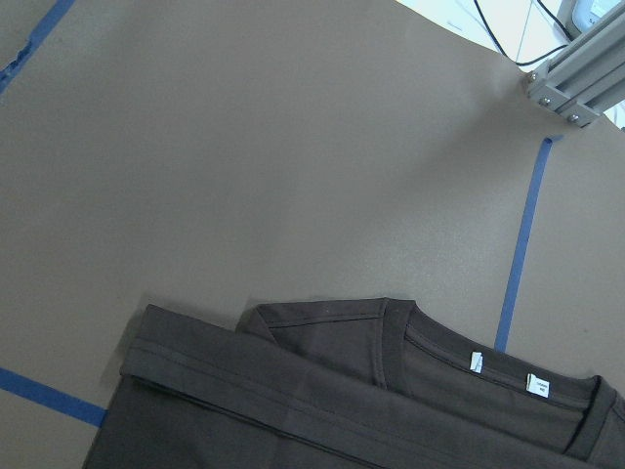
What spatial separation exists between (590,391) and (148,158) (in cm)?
37.5

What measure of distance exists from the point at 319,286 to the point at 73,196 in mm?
172

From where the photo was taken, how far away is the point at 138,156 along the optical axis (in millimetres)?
309

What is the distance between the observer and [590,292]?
1.257 ft

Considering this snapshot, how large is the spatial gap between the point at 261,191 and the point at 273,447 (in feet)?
0.556

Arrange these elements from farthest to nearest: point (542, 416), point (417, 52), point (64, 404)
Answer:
point (417, 52), point (542, 416), point (64, 404)

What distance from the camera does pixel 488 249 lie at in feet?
1.203

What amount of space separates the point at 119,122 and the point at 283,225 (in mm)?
133

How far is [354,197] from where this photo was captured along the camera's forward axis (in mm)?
346

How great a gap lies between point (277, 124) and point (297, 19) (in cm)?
10.2

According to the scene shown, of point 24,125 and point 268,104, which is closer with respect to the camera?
point 24,125

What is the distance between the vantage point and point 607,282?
391 mm

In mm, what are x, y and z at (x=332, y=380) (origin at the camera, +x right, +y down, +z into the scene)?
(13, 95, 300)

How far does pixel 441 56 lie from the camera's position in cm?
41.0

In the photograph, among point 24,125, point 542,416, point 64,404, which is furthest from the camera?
point 542,416

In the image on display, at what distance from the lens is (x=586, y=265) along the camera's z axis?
39.0 cm

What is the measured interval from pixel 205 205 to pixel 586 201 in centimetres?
33.5

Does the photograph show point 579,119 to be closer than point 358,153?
No

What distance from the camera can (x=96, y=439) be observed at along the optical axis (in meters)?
0.257

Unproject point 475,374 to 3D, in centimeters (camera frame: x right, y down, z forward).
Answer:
(11.8, 10.0, 33.1)

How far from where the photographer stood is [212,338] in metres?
0.287

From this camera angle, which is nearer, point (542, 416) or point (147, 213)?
point (147, 213)

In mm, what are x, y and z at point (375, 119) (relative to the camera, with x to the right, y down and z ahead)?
(51, -96, 371)
